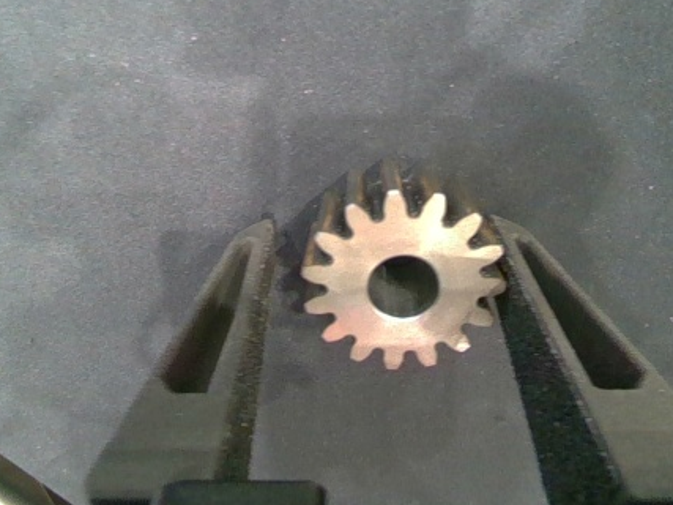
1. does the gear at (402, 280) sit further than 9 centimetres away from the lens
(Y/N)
Y.
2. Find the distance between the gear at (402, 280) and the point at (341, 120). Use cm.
Approx. 3.9 centimetres.
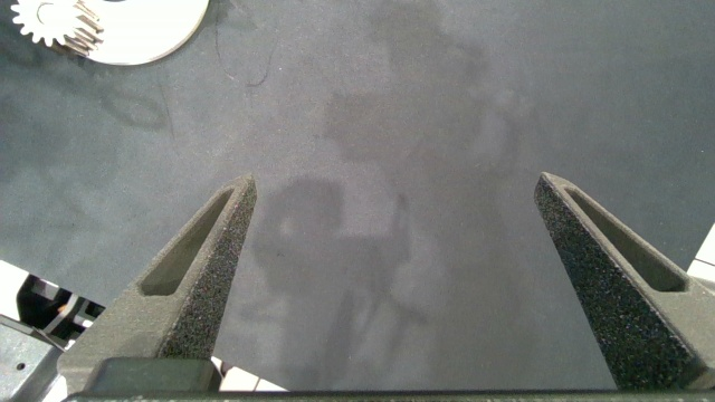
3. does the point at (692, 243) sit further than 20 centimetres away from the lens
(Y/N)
Y.
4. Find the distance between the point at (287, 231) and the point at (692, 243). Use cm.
Approx. 38.8 centimetres.
